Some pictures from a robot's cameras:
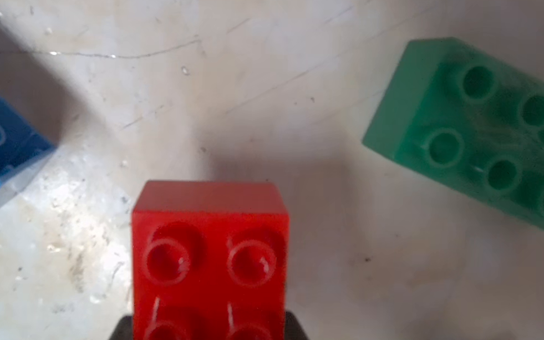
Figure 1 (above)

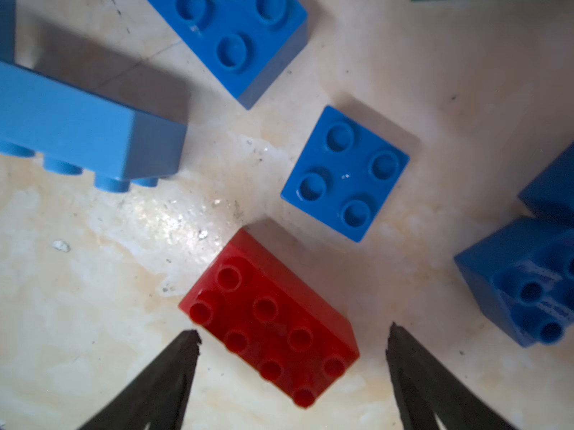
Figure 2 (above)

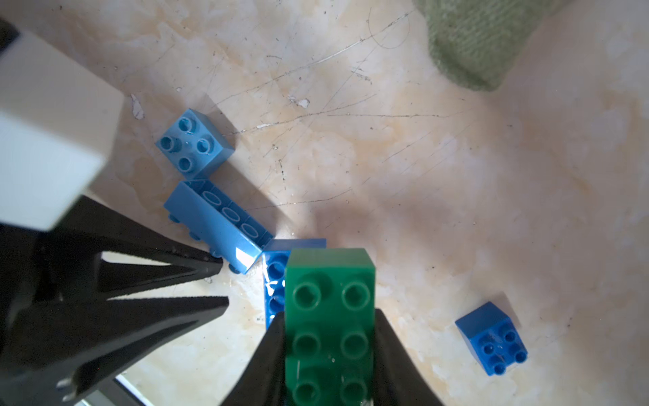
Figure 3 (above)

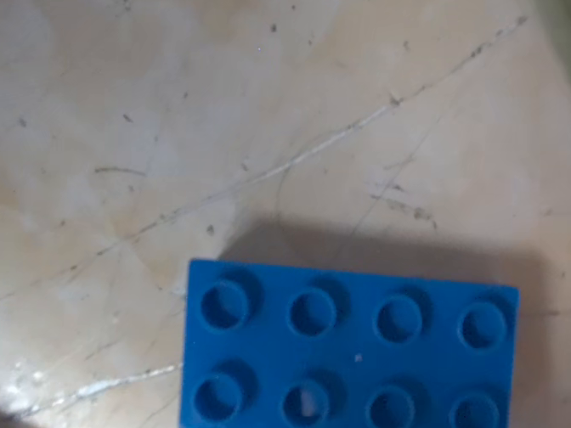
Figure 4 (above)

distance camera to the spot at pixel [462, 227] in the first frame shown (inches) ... 5.3
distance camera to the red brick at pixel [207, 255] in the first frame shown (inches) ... 3.0
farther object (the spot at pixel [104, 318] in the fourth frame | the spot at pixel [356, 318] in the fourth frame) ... spot at pixel [104, 318] in the fourth frame
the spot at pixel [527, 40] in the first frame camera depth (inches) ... 4.8
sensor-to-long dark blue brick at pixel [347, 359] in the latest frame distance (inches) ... 4.3
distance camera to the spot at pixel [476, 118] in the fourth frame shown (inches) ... 5.1
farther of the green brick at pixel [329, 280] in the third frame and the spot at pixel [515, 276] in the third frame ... spot at pixel [515, 276] in the third frame
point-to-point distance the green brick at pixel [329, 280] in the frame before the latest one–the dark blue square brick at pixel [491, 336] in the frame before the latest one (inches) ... 6.0
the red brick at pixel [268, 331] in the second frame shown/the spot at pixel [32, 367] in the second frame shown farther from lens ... spot at pixel [32, 367] in the second frame shown
